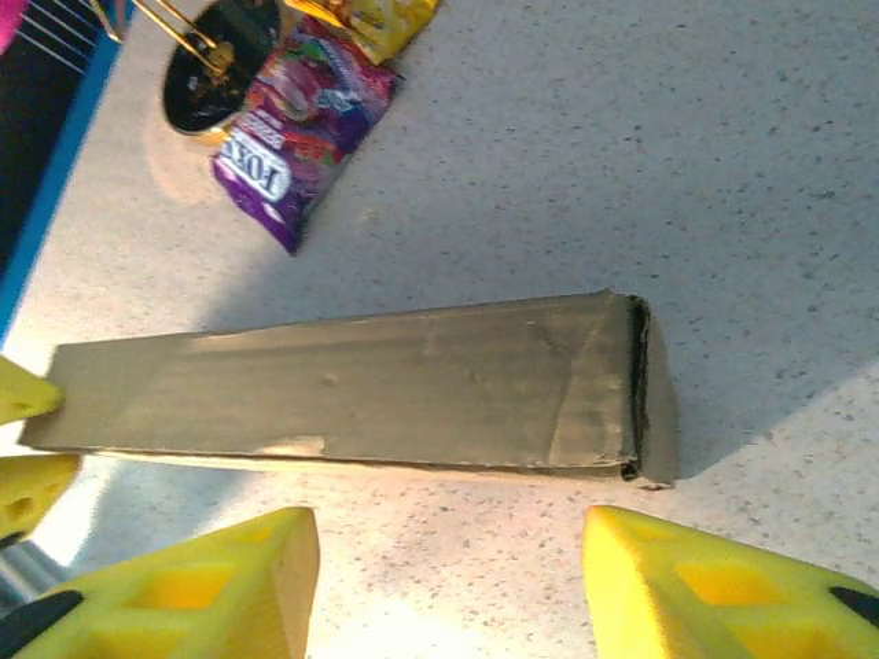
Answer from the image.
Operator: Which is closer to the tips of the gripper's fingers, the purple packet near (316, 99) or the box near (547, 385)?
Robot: The box.
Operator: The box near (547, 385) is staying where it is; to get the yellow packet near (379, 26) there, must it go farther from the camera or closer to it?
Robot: Closer.
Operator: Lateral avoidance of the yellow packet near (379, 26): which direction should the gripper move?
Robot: Right.
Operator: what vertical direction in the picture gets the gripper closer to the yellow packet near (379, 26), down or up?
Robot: Up.
